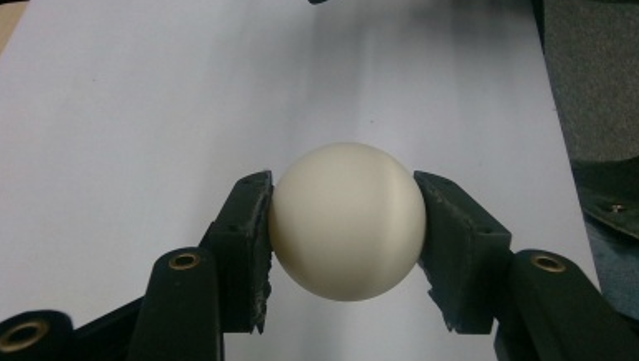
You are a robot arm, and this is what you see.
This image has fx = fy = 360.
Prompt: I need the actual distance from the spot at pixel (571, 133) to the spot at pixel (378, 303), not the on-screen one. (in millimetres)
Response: 928

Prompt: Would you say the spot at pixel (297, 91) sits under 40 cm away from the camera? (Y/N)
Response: Y

